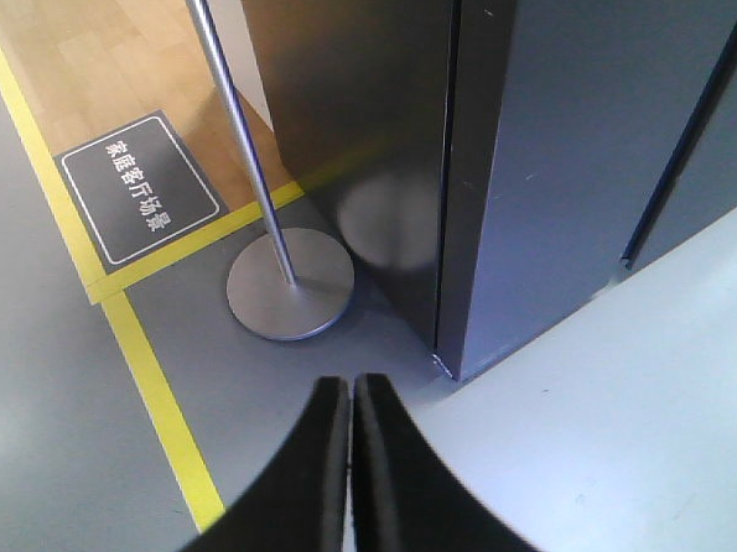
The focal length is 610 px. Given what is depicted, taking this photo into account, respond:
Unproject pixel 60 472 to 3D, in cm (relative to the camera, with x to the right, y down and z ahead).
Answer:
(-55.6, 35.3, 111.4)

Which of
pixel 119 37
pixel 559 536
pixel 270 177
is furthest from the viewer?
pixel 119 37

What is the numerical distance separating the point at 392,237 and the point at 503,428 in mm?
402

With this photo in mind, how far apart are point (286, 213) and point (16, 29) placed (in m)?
1.20

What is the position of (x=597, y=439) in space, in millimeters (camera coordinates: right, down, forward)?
(391, 280, 1083)

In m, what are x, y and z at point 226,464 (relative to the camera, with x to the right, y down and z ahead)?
(-0.252, 0.334, 1.099)

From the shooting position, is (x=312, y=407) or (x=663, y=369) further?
(x=663, y=369)

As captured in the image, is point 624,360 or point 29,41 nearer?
point 624,360

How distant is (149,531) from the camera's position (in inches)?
41.46

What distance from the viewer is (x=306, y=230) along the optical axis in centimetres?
131.1

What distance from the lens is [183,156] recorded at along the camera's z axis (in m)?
1.50

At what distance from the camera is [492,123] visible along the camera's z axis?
0.58m

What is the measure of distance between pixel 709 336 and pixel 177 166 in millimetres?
1204

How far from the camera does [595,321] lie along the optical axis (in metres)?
1.19

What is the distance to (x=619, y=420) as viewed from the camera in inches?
43.15

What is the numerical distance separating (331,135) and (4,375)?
0.83 meters

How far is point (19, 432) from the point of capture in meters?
1.16

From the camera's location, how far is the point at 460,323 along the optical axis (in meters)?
0.93

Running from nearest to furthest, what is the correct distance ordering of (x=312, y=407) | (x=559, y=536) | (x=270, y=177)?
(x=312, y=407)
(x=559, y=536)
(x=270, y=177)

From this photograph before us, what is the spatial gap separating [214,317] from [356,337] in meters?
0.30

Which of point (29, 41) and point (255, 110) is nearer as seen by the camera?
point (255, 110)

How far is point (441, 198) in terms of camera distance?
753 millimetres

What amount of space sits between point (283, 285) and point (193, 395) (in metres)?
0.27
